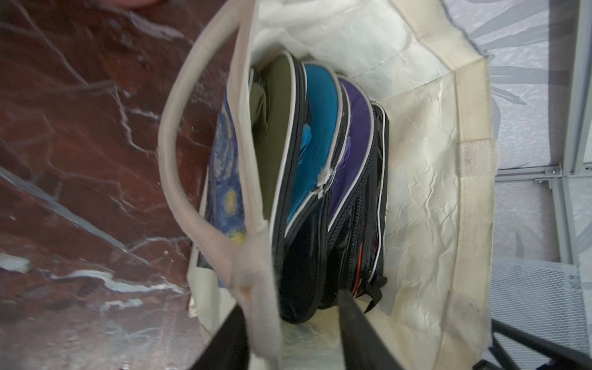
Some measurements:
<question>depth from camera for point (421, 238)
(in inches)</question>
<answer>It's 10.5 inches away.</answer>
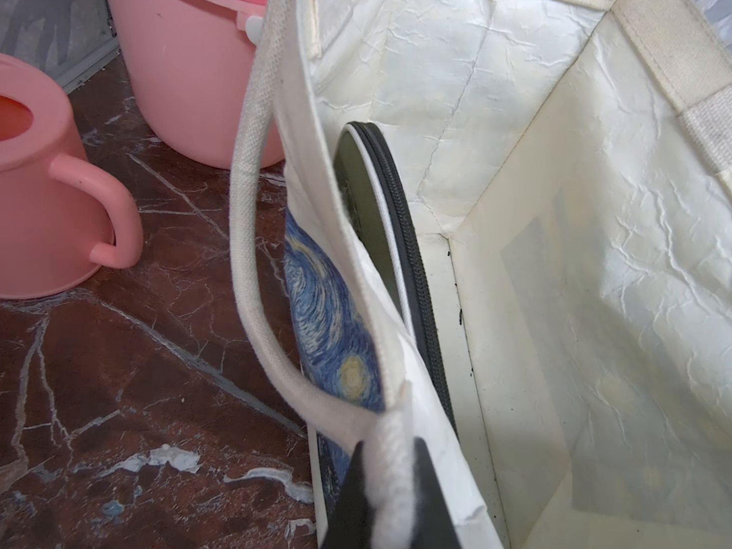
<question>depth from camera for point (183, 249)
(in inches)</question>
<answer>It's 12.5 inches away.</answer>
